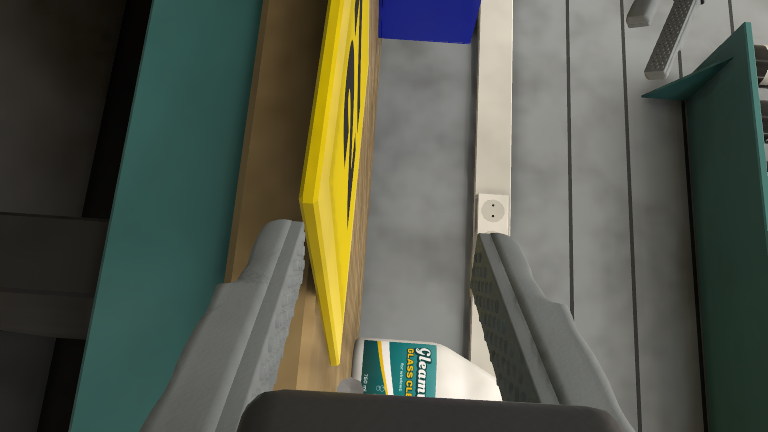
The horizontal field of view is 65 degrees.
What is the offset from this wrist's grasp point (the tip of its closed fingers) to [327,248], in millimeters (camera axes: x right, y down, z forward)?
(-23, 2, 62)

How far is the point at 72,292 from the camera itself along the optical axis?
0.29 m

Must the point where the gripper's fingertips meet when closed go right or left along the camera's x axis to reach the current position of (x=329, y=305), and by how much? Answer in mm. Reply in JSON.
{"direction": "left", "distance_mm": 26}

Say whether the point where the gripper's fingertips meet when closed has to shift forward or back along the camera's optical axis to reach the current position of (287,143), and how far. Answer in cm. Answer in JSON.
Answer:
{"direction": "forward", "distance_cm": 10.3}

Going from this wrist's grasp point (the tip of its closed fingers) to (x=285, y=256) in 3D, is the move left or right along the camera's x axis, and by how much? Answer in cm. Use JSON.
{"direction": "left", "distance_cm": 2.5}

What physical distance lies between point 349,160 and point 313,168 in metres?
0.13

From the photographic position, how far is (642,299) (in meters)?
0.96

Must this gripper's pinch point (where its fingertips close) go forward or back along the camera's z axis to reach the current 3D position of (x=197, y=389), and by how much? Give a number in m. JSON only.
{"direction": "back", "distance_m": 0.072}

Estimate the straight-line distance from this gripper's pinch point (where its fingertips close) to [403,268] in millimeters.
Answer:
801

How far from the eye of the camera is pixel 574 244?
3.218ft

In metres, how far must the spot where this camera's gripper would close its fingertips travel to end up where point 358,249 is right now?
0.51

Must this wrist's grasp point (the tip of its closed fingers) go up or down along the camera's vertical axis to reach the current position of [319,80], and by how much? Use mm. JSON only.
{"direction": "up", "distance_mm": 57}

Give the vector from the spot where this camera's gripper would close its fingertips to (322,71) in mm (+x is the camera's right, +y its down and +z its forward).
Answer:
(-23, -61, 41)

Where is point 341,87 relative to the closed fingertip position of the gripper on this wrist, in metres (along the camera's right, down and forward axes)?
(-0.018, -0.061, 0.068)

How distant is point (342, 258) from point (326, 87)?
0.13 metres

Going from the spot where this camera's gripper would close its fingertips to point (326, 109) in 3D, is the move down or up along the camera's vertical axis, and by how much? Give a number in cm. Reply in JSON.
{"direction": "up", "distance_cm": 4.6}

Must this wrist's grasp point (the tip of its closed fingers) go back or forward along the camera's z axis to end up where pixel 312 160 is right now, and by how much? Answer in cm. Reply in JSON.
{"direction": "forward", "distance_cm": 2.4}

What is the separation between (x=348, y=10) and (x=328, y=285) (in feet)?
0.38

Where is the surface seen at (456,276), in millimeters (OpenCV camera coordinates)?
(116, 97, 964)

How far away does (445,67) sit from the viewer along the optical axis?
1062mm
